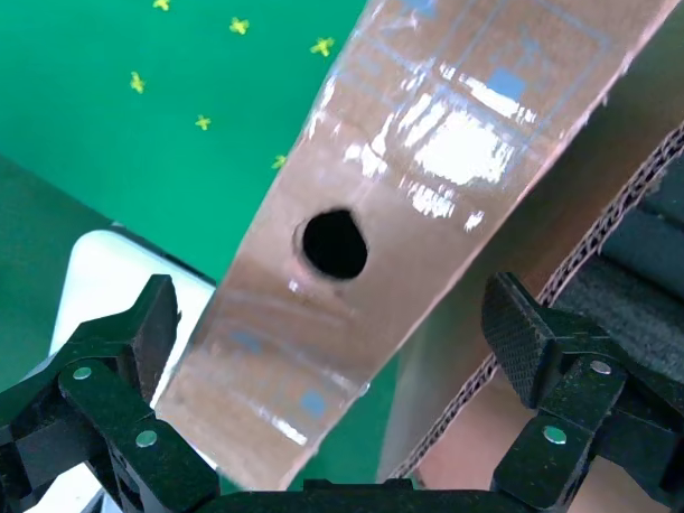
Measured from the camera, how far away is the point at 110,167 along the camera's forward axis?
0.37 m

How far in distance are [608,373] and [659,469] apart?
0.066 ft

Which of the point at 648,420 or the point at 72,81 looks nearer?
the point at 648,420

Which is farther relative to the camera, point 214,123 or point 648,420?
point 214,123

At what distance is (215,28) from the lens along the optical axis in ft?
1.02

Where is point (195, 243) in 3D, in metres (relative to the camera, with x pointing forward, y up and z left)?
(0.387, 0.010, 0.119)

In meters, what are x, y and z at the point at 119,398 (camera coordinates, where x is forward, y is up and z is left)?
(0.089, -0.027, 0.042)

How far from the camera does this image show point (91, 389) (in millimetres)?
91

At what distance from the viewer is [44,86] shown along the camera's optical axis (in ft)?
1.17

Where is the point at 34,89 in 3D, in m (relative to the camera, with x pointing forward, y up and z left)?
(0.359, 0.131, 0.240)

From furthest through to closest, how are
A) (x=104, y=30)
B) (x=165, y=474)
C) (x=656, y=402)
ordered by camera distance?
(x=104, y=30) > (x=656, y=402) > (x=165, y=474)

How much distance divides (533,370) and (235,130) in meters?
0.28

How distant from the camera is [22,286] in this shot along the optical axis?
456 mm

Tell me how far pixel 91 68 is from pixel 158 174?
0.09 m

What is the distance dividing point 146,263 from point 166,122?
0.401ft

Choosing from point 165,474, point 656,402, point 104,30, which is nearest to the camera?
point 165,474

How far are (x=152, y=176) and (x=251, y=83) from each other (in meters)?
0.11

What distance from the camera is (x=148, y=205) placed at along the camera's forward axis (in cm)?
38.2

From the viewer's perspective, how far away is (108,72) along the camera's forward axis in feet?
1.12

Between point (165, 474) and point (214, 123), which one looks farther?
point (214, 123)

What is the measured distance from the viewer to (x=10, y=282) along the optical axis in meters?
0.46

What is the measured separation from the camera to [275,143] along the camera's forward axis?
336mm

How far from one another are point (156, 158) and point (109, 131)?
0.04 metres
